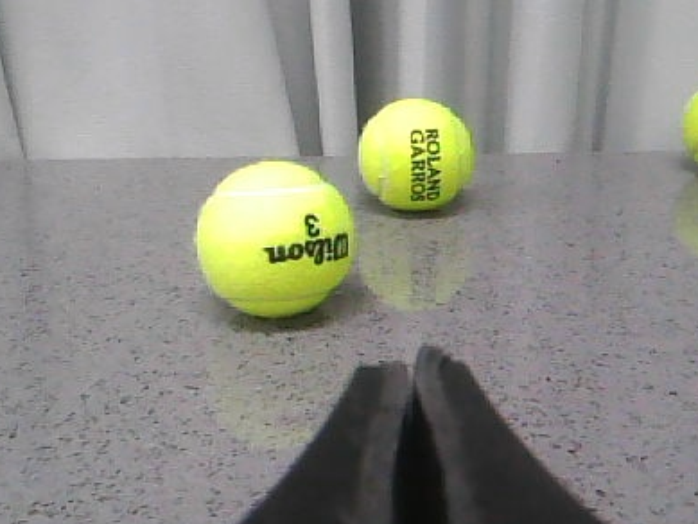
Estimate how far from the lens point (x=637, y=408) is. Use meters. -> 0.317 m
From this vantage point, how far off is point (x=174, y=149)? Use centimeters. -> 66.2 cm
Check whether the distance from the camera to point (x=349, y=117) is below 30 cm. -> No
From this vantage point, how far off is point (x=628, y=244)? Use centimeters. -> 47.1 cm
